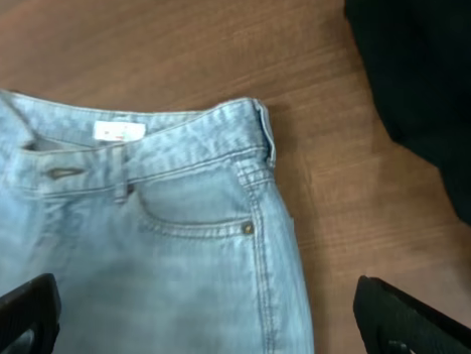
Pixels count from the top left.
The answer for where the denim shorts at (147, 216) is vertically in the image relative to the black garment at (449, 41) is down.
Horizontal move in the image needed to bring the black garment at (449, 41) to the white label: left.
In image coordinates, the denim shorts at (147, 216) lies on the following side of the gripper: left.
